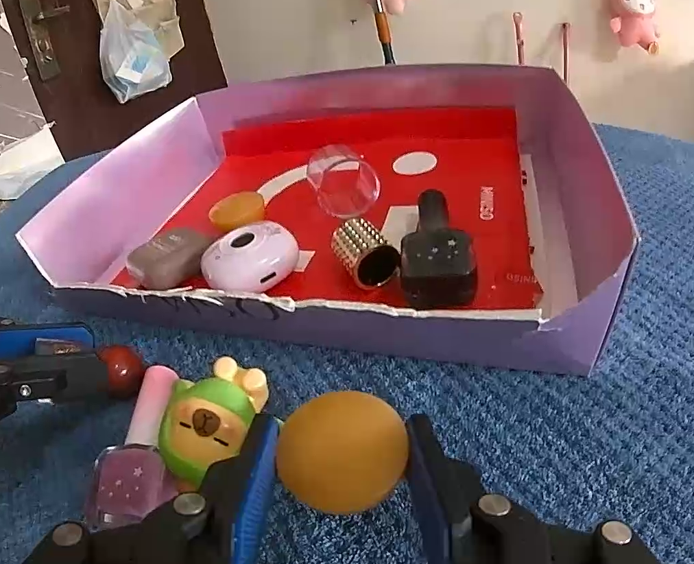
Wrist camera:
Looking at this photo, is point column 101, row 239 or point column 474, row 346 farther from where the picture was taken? Point column 101, row 239.
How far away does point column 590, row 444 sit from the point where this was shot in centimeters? Around 12.7 cm.
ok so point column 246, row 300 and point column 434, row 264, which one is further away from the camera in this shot Point column 434, row 264.
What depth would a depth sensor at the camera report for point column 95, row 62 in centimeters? Around 86.6 cm.
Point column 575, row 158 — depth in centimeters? Around 19.7 cm.
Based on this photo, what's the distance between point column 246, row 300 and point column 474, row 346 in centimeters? Around 8.9 cm.
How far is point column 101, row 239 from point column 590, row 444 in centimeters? Around 32.0 cm.
